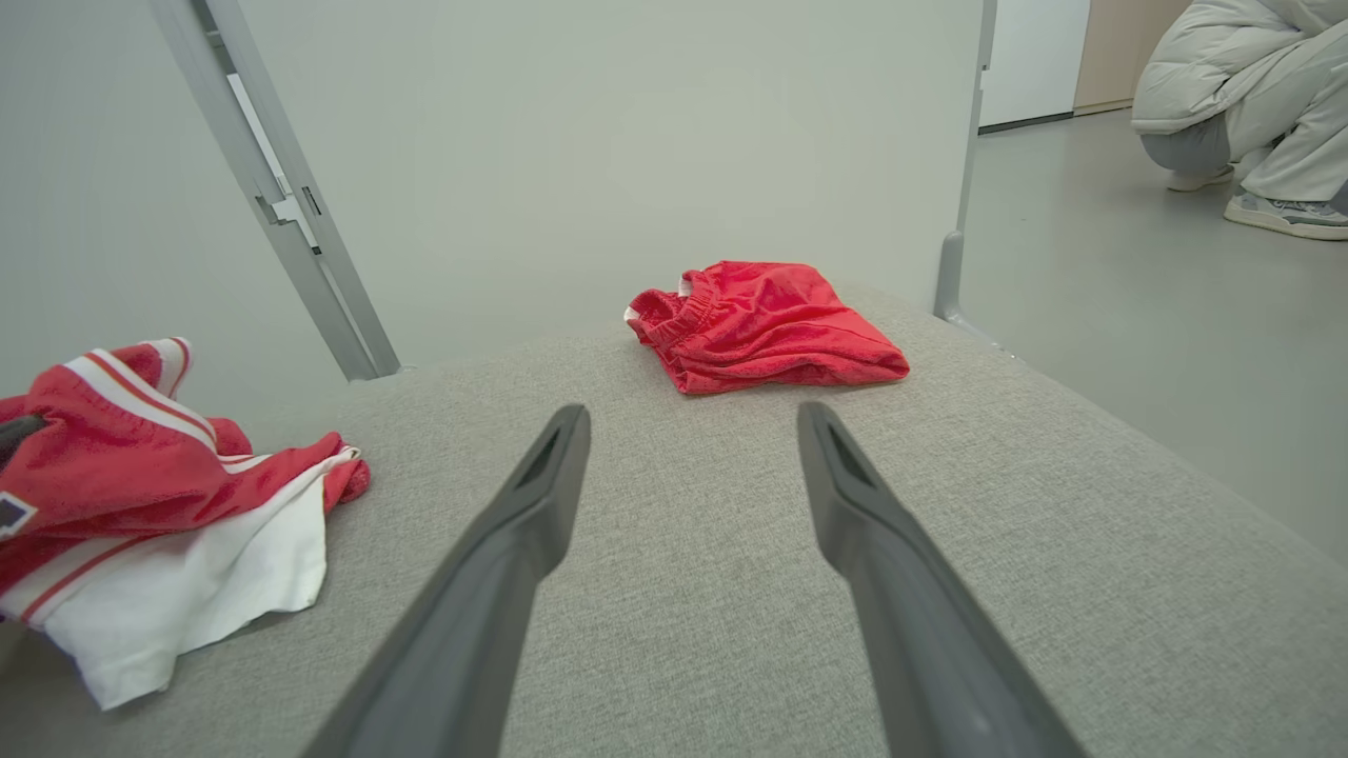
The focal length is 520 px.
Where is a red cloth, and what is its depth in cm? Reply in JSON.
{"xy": [133, 472], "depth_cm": 21.2}
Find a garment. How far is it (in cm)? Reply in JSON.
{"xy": [161, 524], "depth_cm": 22.5}
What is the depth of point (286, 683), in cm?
20.6
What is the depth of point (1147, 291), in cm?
165.8
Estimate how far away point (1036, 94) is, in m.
3.449
